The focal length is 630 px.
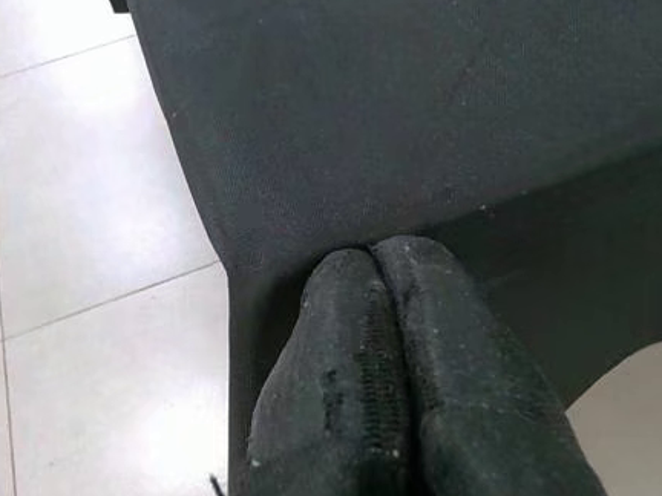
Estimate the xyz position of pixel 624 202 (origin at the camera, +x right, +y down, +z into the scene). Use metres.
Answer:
(0.070, -0.011, 0.148)

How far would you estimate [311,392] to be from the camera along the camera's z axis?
0.06 m

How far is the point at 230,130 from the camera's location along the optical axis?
13.5cm

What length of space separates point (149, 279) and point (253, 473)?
2.689ft

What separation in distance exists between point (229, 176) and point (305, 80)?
33mm

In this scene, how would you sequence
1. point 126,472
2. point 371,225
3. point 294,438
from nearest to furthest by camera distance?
point 294,438, point 371,225, point 126,472

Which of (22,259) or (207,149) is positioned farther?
(22,259)

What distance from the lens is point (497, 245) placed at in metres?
0.13

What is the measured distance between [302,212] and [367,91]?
38 millimetres

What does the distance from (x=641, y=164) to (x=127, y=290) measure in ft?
2.58

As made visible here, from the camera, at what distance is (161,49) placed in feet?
0.53

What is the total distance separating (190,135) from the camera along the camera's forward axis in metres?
0.14

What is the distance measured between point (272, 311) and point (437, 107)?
0.06 metres

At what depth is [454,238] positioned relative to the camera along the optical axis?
0.403ft

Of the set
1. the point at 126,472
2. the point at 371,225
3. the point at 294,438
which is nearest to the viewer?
the point at 294,438

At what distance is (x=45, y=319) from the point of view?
837 mm

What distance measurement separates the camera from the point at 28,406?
2.612ft

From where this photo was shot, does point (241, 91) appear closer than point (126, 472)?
Yes

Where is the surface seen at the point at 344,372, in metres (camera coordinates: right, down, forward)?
(0.001, 0.012, 0.064)

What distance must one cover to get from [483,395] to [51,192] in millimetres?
948

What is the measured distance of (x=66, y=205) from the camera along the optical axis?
89.6 centimetres

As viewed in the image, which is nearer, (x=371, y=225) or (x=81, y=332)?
(x=371, y=225)

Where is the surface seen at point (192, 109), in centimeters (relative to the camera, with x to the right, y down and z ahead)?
(-3.2, -3.2, 14.5)
